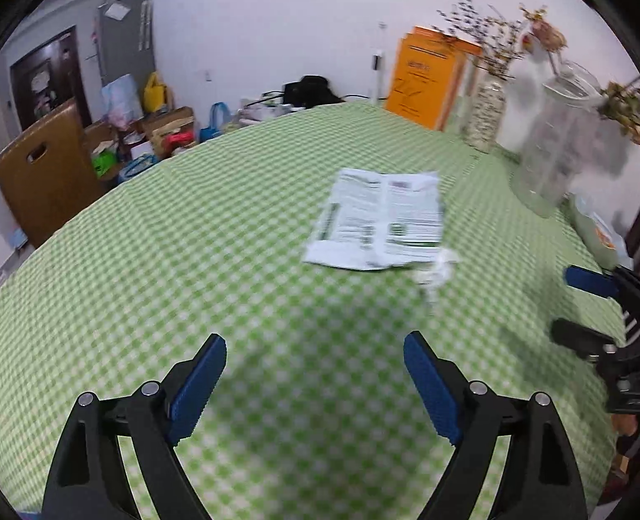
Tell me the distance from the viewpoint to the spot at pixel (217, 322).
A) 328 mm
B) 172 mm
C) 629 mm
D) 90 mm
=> B
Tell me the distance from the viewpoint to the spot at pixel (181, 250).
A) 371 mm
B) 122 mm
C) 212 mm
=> C
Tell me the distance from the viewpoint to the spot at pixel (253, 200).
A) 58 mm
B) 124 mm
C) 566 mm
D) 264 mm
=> D
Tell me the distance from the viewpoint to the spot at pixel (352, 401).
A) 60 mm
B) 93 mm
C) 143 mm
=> C
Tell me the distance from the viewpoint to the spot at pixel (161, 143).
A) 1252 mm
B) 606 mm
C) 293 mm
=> A
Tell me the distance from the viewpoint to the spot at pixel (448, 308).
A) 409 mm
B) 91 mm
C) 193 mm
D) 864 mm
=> C
